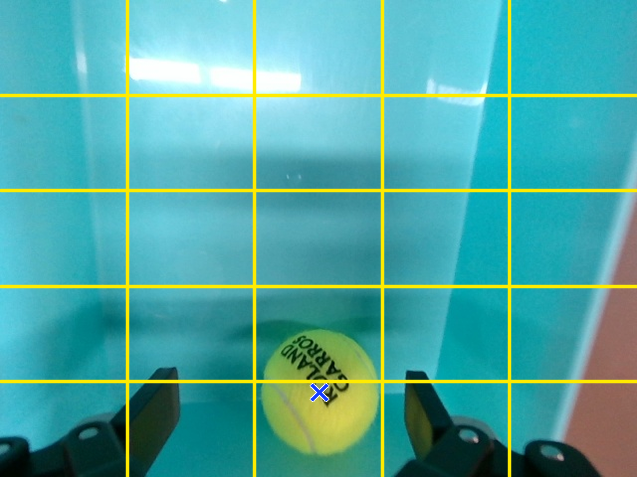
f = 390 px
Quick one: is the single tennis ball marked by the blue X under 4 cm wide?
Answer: No.
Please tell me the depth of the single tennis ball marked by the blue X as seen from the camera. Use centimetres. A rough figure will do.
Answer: 19 cm.
